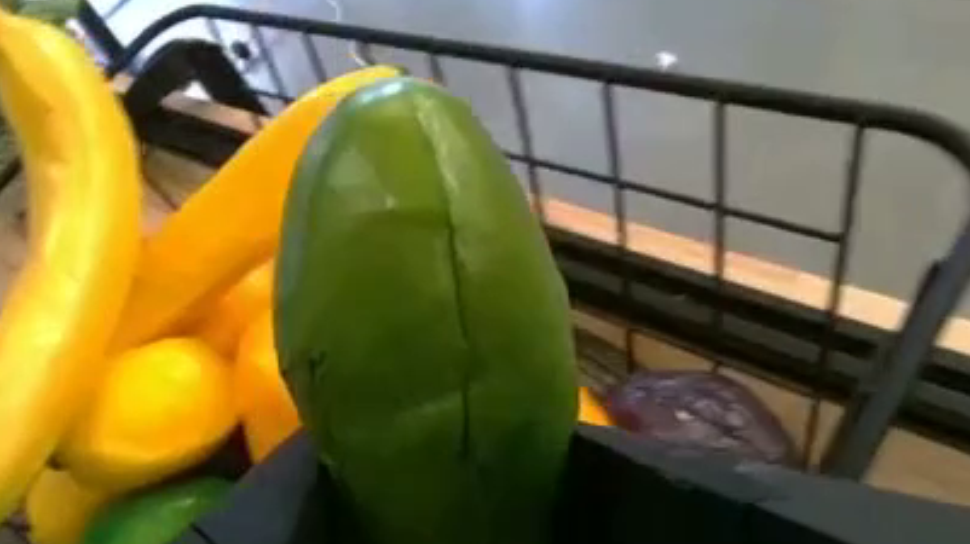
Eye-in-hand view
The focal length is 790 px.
With pixel columns counted from the left edge, is the orange mango near 228,211's column minus the centre column positive or negative?
Answer:
Negative
Which of the cucumber near 424,407 or the orange mango near 228,211 has the larger y coordinate if y increases downward in the image?
Answer:
The cucumber
Suppose the image is cut down the middle and the two halves trade places. Would the orange mango near 228,211 then sit in the left-hand half?
Answer:
No
